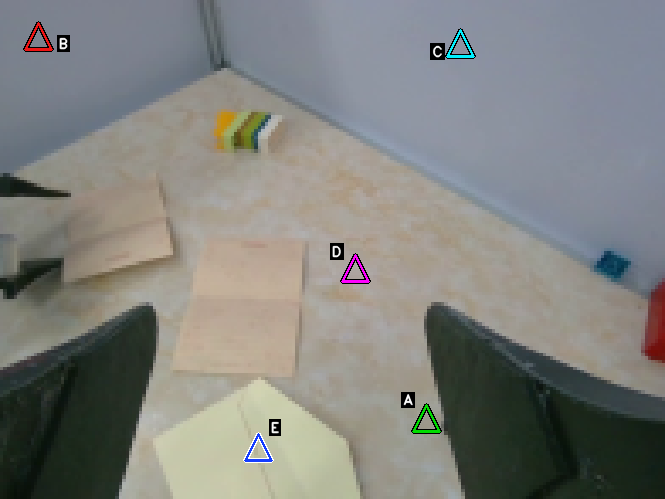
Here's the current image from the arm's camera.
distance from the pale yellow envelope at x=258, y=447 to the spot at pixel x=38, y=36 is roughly 0.724m
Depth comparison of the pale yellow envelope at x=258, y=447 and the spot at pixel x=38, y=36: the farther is the spot at pixel x=38, y=36.
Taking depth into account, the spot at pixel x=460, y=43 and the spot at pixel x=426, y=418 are 0.458m apart.
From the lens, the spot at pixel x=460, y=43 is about 0.585m away.
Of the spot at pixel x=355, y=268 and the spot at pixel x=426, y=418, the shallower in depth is the spot at pixel x=426, y=418.
